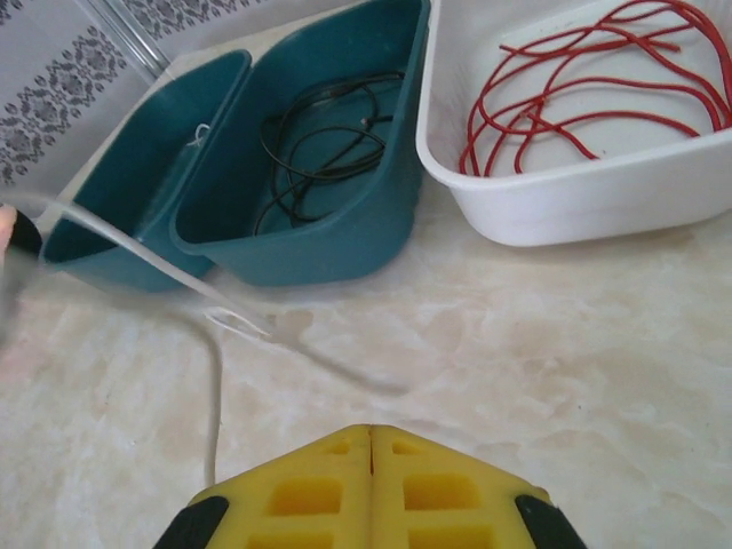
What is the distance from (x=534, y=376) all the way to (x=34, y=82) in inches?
30.26

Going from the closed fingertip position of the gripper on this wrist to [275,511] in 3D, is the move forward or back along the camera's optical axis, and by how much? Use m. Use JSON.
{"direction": "back", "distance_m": 0.028}

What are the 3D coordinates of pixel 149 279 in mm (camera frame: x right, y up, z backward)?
(-163, 0, -337)

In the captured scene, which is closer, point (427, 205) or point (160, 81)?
point (427, 205)

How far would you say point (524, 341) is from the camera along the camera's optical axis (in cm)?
21.7

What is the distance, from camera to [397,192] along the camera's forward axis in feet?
0.81

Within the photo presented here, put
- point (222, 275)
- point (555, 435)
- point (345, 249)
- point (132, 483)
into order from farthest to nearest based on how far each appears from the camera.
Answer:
point (222, 275) → point (132, 483) → point (345, 249) → point (555, 435)

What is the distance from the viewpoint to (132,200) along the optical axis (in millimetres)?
441

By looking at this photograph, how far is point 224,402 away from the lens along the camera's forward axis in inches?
10.94

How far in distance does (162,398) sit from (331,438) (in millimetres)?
261

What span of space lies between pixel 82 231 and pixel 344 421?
314mm

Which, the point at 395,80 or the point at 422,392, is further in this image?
the point at 395,80

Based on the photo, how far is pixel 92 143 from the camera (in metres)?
0.70

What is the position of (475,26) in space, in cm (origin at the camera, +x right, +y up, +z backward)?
(8.4, 19.6, -34.6)

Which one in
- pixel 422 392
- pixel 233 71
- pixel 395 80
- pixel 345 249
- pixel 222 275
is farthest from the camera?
pixel 233 71

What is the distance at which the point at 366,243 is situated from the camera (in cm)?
25.5

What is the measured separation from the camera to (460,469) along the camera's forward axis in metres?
0.07

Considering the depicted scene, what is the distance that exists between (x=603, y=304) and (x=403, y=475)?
0.18 metres

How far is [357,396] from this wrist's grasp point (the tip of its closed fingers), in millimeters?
149

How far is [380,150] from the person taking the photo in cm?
34.3

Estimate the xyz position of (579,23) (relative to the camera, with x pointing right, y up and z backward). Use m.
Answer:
(0.156, 0.187, -0.325)

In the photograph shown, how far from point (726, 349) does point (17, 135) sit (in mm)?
807

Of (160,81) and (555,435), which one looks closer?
(555,435)

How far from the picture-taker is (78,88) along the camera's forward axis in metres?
0.68

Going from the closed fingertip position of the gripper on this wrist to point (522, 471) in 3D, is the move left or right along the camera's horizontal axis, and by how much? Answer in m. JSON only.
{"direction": "right", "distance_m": 0.064}

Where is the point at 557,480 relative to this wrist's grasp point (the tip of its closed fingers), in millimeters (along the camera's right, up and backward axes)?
(76, -45, -85)

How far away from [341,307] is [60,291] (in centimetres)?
34.9
